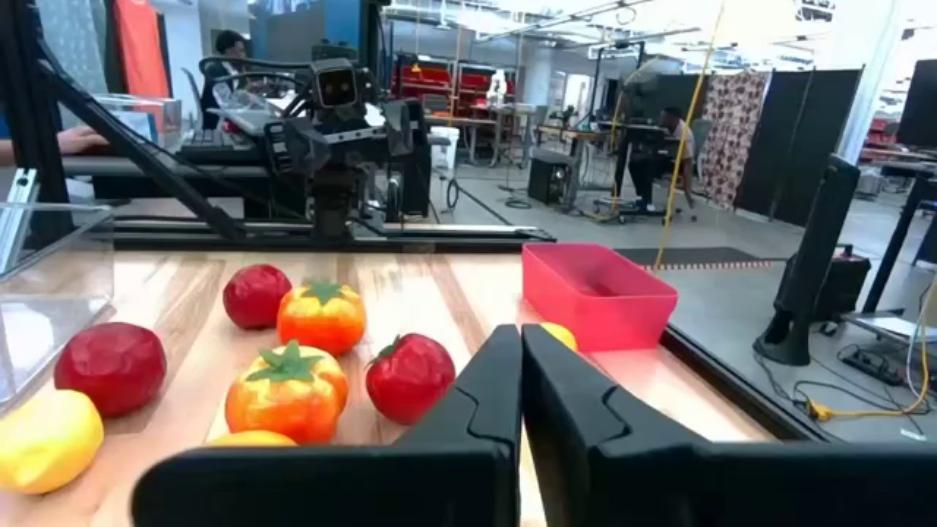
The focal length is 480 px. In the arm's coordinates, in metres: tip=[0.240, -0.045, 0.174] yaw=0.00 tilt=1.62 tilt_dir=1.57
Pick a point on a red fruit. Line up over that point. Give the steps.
Red fruit: pixel (112, 360)
Spot straight below the gripper: below the picture
Offset right in the picture ≈ -0.256 m
Offset up in the picture ≈ 0.201 m
Picture right, in the arm's axes = (cos(yaw), sin(yaw)) = (cos(0.00), sin(0.00)) = (1.000, 0.000)
Picture up, in the arm's axes = (-sin(yaw), cos(yaw)) = (0.000, 1.000)
Move = offset right × picture right + offset up × picture up = -0.256 × (1.000, 0.000) + 0.201 × (0.000, 1.000) = (-0.256, 0.201) m
New position = tip + move = (0.240, -0.045) + (-0.256, 0.201) = (-0.016, 0.156) m
Distance to move = √((-0.256)² + 0.201²) = 0.325 m
Lined up before the move (within 0.02 m)? 0.325 ≥ 0.02, so no
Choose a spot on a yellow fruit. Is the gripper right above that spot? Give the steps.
Yellow fruit: pixel (53, 429)
Spot straight below the gripper: below the picture
Offset right in the picture ≈ -0.246 m
Offset up in the picture ≈ 0.138 m
Picture right, in the arm's axes = (cos(yaw), sin(yaw)) = (cos(0.00), sin(0.00)) = (1.000, 0.000)
Picture up, in the arm's axes = (-sin(yaw), cos(yaw)) = (0.000, 1.000)
Move = offset right × picture right + offset up × picture up = -0.246 × (1.000, 0.000) + 0.138 × (0.000, 1.000) = (-0.246, 0.138) m
New position = tip + move = (0.240, -0.045) + (-0.246, 0.138) = (-0.006, 0.093) m
Distance to move = √((-0.246)² + 0.138²) = 0.282 m
Lined up (within 0.02 m)? 0.282 ≥ 0.02, so no
